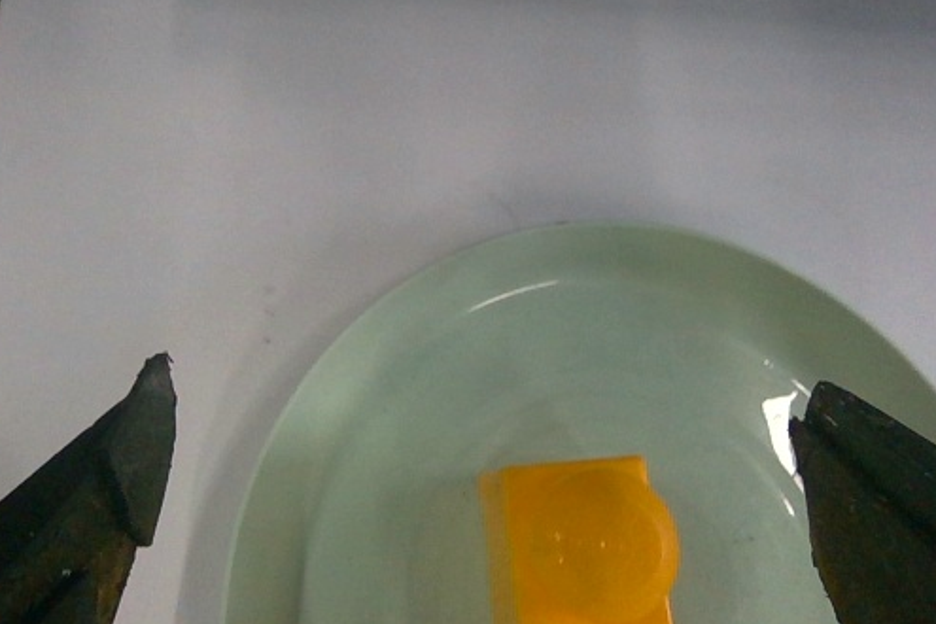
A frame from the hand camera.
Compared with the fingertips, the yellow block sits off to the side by 2.1cm right.
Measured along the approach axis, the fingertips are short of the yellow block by 1.3cm.
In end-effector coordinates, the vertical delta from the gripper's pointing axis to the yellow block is 4.0cm down.
